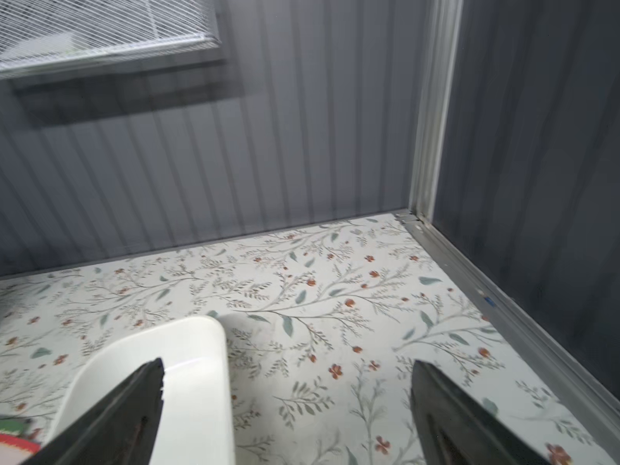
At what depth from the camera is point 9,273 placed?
57.7 centimetres

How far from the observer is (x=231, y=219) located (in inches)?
24.07

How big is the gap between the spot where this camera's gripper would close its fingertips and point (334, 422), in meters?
0.23

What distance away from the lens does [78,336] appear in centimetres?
38.6

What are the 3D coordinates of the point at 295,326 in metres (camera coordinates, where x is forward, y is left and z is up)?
(0.381, 0.023, -0.128)

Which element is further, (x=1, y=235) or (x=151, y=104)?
(x=1, y=235)

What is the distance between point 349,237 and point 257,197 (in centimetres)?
22.5

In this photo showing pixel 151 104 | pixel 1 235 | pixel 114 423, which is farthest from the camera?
pixel 1 235

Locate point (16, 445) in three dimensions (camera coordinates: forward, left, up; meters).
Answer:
(0.266, 0.325, -0.220)

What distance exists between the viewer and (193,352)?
33.5 cm

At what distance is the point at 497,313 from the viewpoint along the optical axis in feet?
1.30

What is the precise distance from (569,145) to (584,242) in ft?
0.35

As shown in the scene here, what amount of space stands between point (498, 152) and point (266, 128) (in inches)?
15.86

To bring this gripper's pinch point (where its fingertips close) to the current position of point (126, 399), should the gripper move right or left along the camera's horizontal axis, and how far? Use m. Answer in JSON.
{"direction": "left", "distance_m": 0.045}

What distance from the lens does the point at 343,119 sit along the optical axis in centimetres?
54.3

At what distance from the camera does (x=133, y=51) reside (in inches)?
13.42

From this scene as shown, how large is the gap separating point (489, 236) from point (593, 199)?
0.16 m

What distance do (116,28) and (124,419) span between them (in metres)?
0.46

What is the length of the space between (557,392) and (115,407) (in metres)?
0.40

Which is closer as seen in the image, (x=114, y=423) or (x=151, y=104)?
(x=114, y=423)

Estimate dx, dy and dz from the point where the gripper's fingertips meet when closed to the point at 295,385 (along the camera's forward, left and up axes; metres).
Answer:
(0.215, 0.011, -0.120)

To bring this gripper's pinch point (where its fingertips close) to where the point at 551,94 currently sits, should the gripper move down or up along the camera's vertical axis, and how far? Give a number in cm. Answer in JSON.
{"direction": "up", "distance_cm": 20.7}

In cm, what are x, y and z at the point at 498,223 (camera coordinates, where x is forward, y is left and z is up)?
(44.9, -30.3, 1.4)

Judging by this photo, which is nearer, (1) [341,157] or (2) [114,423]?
(2) [114,423]

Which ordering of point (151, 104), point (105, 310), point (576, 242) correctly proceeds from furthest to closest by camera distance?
point (151, 104) > point (105, 310) > point (576, 242)

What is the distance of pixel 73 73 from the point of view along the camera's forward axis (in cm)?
42.3

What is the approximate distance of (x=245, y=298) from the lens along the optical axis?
0.43m
